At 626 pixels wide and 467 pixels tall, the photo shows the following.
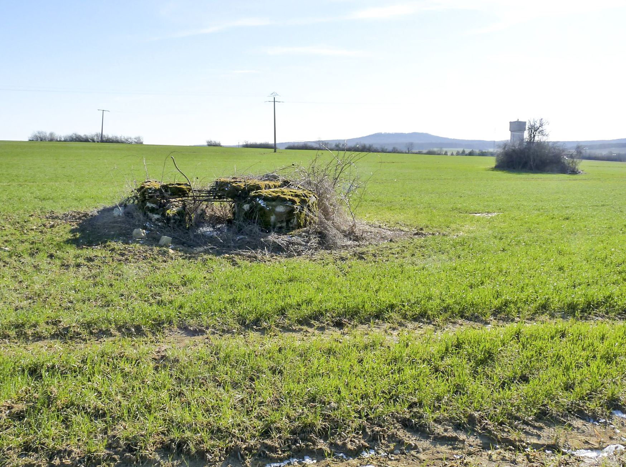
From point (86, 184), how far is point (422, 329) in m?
23.0

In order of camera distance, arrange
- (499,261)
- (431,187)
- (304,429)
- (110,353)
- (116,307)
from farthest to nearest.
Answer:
(431,187), (499,261), (116,307), (110,353), (304,429)

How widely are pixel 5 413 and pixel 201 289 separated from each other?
330 centimetres

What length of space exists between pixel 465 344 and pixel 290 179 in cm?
859

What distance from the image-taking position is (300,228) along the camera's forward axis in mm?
10680

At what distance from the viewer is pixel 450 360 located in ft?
15.3

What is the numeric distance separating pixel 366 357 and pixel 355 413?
96 centimetres

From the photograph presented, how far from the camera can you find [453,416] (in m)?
3.85

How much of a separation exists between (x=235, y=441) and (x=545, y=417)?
8.57ft

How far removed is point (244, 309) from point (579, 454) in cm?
396

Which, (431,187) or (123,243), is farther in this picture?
(431,187)

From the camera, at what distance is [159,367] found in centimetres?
456

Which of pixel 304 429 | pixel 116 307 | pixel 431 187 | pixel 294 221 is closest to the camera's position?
pixel 304 429

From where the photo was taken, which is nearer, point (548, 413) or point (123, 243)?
point (548, 413)

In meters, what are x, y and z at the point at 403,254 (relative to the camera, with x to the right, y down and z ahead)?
(1.90, 0.45, 9.53)

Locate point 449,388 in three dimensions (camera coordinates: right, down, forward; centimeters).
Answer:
(126, 143, 419)

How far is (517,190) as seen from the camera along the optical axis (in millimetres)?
28875

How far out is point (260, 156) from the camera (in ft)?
217

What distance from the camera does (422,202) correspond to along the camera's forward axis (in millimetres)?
20031

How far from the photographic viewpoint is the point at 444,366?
4594 mm

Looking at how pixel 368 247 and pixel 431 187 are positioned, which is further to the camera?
pixel 431 187

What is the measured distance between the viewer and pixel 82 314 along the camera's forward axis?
19.1 ft

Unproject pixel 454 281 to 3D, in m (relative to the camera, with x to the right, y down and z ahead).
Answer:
(2.33, 0.78, 7.45)
